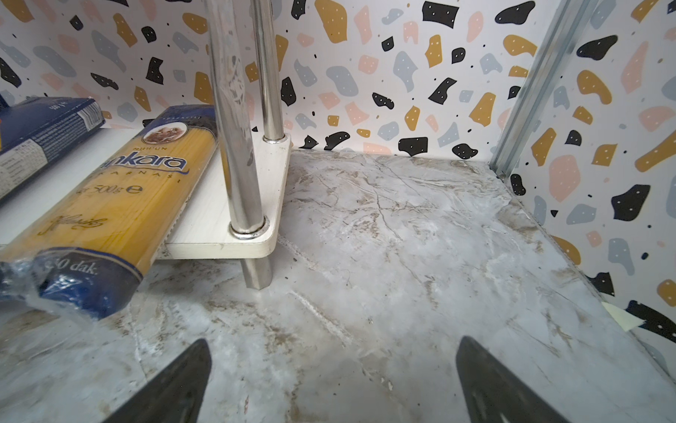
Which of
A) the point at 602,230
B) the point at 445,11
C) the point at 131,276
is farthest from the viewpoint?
the point at 445,11

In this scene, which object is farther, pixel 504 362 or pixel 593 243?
pixel 593 243

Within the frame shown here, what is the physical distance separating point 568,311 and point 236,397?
0.290 m

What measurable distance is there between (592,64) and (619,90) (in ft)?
0.195

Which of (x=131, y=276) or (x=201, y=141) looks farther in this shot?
(x=201, y=141)

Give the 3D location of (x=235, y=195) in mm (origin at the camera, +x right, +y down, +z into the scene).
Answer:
(-71, -10, 171)

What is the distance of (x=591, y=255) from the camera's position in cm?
32.6

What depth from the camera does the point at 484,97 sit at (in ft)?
1.421

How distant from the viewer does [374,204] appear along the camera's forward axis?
34.1 centimetres

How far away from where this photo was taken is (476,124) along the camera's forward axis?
1.507 feet

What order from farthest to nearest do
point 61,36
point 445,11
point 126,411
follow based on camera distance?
point 61,36 > point 445,11 > point 126,411

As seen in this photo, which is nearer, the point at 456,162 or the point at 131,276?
the point at 131,276

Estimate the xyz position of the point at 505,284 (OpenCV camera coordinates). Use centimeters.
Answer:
(16.8, 6.8, 25.4)

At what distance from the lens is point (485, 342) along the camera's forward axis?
20.8cm

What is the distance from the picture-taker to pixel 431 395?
178 millimetres

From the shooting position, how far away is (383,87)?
43.1cm

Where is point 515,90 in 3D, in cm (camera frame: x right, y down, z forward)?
(30.0, -19.1, 42.5)

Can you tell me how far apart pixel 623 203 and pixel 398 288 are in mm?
289

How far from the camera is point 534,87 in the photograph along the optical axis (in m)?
0.401

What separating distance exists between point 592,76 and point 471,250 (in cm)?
28.7

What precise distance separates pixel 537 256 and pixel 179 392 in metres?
0.344

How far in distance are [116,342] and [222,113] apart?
0.186 m

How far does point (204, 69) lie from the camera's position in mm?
426
